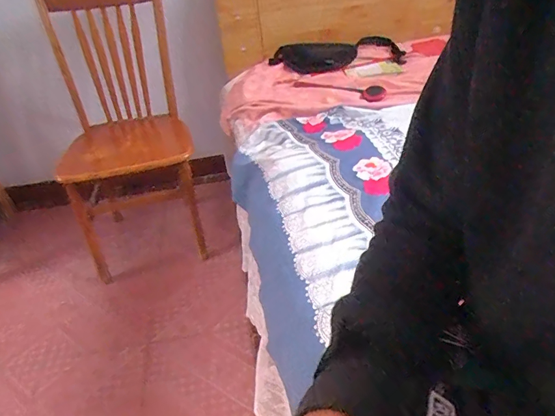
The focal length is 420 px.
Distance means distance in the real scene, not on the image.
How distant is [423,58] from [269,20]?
55.1 centimetres

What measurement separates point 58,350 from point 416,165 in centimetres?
119.5

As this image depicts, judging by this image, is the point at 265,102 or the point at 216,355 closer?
the point at 216,355

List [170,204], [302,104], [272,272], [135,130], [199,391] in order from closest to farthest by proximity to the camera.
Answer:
[272,272]
[199,391]
[302,104]
[135,130]
[170,204]

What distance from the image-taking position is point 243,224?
3.823 ft

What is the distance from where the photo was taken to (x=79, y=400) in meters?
1.063

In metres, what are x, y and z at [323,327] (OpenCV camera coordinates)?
(0.070, 0.181, 0.637)

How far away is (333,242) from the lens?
79.2 centimetres

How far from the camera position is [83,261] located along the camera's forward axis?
1447 mm

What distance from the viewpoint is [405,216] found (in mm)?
357

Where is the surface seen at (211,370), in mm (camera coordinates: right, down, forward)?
(-179, 437, 1133)

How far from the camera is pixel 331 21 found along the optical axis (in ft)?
4.499

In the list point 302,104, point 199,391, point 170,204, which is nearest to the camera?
point 199,391

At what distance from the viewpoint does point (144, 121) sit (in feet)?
4.829

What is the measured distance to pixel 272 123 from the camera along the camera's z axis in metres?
1.176

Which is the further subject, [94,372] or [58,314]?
[58,314]

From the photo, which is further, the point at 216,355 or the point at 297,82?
the point at 297,82

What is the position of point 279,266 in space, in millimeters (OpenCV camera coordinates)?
(4, 114, 817)

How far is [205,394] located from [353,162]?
68.9cm

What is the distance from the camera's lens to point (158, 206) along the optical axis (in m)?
1.641

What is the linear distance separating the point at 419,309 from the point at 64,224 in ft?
5.491

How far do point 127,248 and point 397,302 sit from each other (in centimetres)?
131.4

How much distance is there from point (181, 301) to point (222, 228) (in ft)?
1.190
